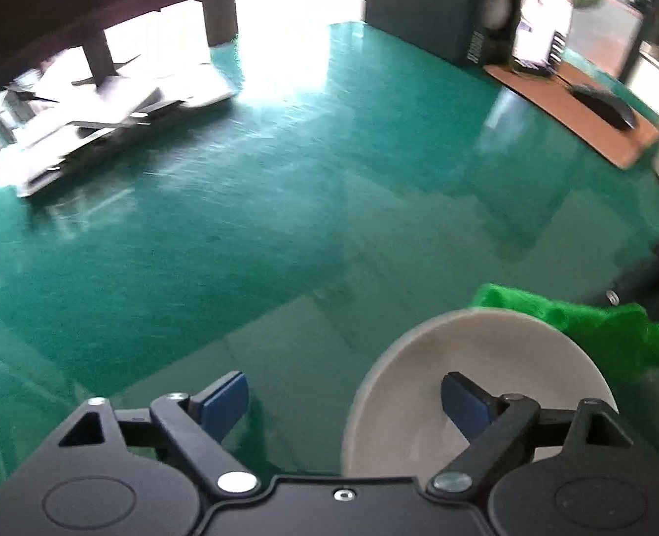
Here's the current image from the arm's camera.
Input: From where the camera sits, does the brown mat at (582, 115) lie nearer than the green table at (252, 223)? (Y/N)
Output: N
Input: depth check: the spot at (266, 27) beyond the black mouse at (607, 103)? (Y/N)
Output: Y
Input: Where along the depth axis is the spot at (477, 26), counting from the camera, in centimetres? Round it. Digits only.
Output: 33
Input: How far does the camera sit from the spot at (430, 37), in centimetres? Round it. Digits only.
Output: 38
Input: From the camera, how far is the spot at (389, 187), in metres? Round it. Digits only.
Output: 0.24
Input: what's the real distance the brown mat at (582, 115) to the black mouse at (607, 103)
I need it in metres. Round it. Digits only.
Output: 0.05
